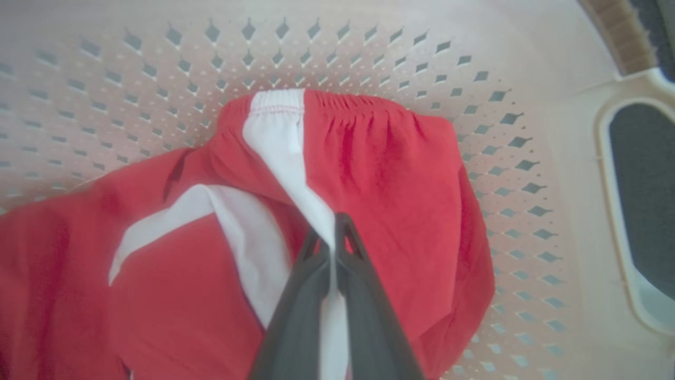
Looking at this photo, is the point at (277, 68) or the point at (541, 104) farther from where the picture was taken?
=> The point at (277, 68).
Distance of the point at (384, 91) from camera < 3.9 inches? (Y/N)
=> N.
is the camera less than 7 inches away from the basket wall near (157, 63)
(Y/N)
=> Y.
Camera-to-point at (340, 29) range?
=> Approx. 4.5 inches.
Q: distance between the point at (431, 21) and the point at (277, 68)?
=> Approx. 2.9 inches.
